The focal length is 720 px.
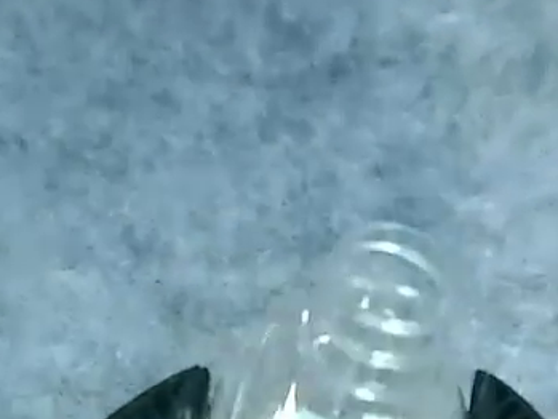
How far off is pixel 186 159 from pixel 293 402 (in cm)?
4.9

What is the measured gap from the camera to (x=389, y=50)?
10.5 cm

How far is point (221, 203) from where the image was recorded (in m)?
0.121

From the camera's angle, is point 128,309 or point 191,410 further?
point 128,309

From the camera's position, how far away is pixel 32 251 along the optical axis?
13.0cm

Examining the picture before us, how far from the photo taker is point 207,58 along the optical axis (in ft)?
0.357

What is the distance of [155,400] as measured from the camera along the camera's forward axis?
111 mm

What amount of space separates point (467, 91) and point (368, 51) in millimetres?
16

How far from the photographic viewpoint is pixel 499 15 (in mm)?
101

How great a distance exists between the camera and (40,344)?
0.141 m

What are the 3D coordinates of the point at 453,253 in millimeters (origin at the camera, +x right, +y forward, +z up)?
(29, 120, -7)

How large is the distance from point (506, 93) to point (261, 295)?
0.053 meters

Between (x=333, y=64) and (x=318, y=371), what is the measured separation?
0.178 feet

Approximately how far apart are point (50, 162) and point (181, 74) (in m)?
0.028

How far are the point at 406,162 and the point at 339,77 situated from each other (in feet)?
0.056

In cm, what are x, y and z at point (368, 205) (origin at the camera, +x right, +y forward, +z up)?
(1.5, 11.7, 0.1)

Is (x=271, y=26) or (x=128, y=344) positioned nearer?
(x=271, y=26)

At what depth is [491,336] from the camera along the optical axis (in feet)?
0.417

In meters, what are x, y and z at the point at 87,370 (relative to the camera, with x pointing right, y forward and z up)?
(-0.039, 0.143, -0.032)

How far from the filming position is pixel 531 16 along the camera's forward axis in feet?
0.329
